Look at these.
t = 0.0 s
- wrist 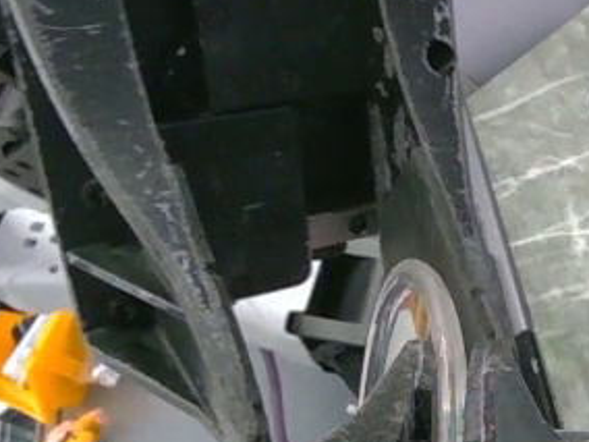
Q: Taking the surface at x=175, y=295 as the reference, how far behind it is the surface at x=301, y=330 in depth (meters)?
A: 0.297 meters.
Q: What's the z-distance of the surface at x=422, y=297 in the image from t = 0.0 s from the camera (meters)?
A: 0.215 meters.
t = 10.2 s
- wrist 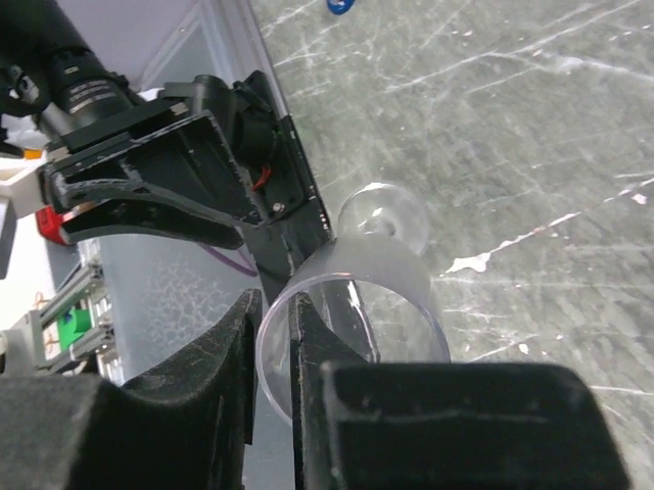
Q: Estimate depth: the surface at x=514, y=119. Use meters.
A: 0.391 meters.
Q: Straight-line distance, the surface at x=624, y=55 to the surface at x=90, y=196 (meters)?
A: 0.388 meters.
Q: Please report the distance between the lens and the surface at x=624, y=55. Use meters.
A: 0.347 meters.
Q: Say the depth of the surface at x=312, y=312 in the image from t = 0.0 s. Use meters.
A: 0.490 meters.
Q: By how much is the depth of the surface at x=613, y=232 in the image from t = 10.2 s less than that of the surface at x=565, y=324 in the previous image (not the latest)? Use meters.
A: 0.206 meters.
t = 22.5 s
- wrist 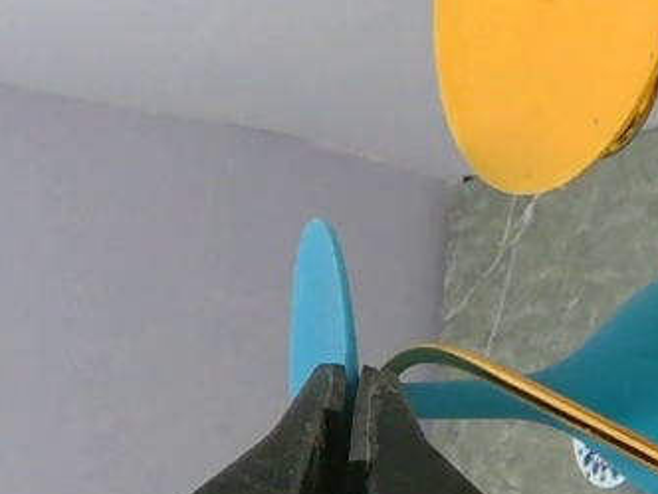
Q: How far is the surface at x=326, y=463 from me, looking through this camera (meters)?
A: 0.103 meters.
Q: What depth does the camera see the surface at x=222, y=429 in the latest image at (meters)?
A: 0.777 meters.
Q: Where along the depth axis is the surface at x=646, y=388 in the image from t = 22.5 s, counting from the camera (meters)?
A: 0.163 meters.
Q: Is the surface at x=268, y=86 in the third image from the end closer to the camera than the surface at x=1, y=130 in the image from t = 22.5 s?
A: Yes.
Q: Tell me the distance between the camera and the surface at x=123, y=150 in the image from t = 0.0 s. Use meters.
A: 0.191 meters.
